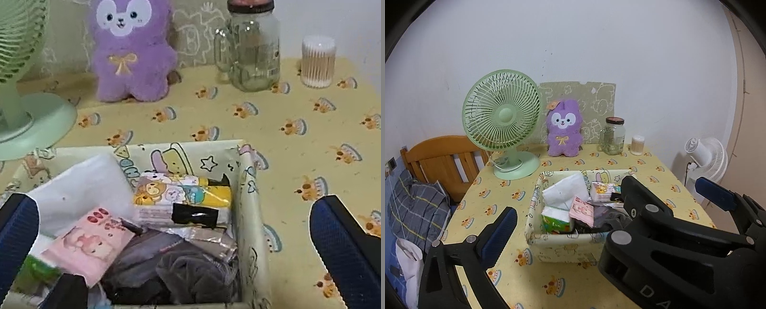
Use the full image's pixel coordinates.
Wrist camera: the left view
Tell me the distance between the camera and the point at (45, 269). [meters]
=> around 0.231 m
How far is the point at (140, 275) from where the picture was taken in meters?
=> around 0.242 m
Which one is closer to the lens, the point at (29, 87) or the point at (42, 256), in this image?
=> the point at (42, 256)
